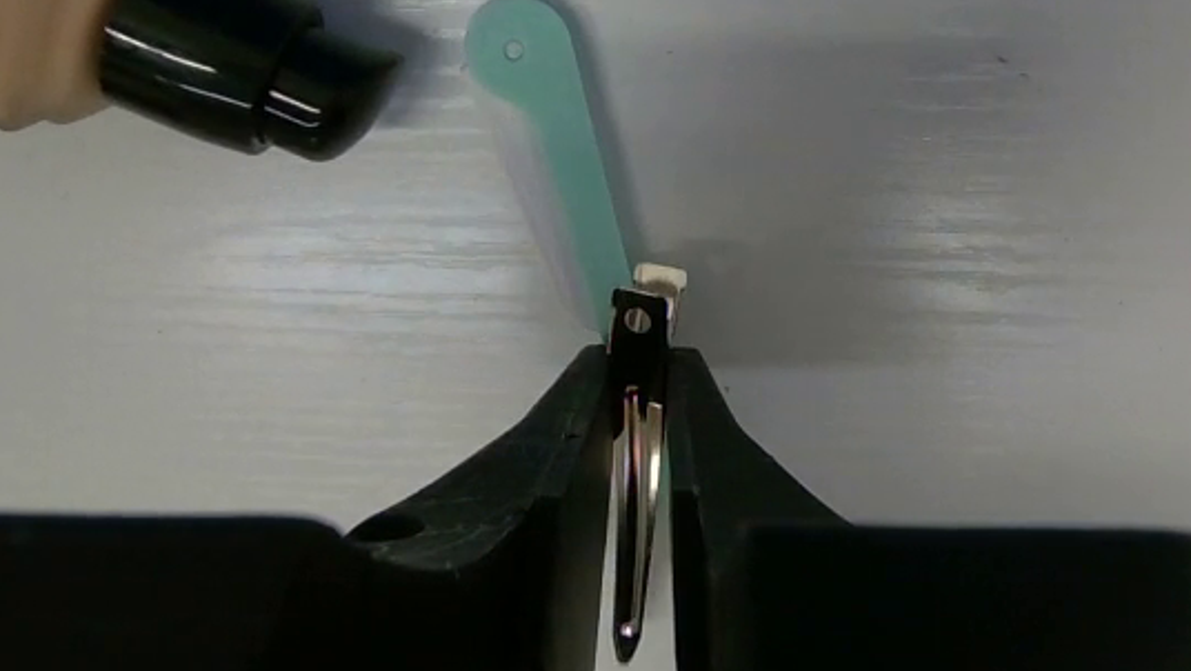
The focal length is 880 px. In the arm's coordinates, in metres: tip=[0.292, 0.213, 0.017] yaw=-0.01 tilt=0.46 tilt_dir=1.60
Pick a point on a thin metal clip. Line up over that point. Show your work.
Thin metal clip: pixel (643, 327)
Spot straight below the gripper: (641, 367)
Gap right in the image ≈ 0.001 m
Gap up in the image ≈ 0.011 m
Image right, in the arm's axes = (cos(yaw), sin(yaw)) = (cos(-0.01), sin(-0.01)) = (1.000, -0.010)
Image up, in the arm's axes = (-sin(yaw), cos(yaw)) = (0.010, 1.000)
Move = gap right × image right + gap up × image up = 0.001 × (1.000, -0.010) + 0.011 × (0.010, 1.000) = (0.001, 0.011) m
Goal = tip + move = (0.292, 0.213) + (0.001, 0.011) = (0.293, 0.224) m
Length of the move = √(0.001² + 0.011²) = 0.011 m
Lined up to begin with (within 0.02 m)? 0.011 < 0.02, so yes
